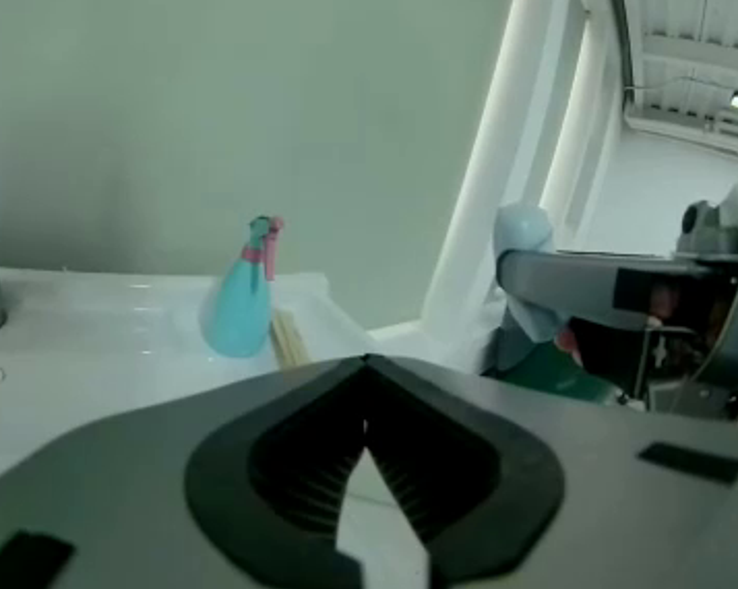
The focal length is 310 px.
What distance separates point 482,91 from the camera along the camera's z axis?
3.159 feet

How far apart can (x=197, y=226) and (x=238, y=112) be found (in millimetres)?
246

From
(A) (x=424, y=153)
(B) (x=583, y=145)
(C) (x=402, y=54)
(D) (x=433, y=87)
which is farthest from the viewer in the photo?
(B) (x=583, y=145)

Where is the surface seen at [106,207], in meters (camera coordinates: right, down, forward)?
(-0.469, -0.126, 0.442)

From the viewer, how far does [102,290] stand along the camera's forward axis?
337mm

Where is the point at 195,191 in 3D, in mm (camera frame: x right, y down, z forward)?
(-342, -187, 536)

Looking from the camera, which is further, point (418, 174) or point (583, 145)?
point (583, 145)

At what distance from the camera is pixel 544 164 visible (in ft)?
5.18

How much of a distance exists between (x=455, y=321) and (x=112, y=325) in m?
1.17

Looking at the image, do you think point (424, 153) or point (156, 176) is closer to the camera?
point (156, 176)

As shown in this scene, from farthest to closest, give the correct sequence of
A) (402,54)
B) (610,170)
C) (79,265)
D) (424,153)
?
(610,170) > (424,153) > (402,54) > (79,265)

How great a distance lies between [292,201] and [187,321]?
394mm

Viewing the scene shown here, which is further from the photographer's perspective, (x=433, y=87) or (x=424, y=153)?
(x=424, y=153)

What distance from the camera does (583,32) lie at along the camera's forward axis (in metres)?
1.31

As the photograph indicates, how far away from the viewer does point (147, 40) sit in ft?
1.08

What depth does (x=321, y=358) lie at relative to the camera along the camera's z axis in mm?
453

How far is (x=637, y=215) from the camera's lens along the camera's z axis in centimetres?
289.4

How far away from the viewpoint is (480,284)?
49.76 inches

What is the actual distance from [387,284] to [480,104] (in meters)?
0.77

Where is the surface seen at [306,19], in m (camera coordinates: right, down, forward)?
(-0.131, -0.552, 0.468)

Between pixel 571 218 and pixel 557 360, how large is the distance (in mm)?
1578

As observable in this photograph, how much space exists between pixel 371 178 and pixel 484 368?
1.44 metres

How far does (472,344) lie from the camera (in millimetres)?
1458
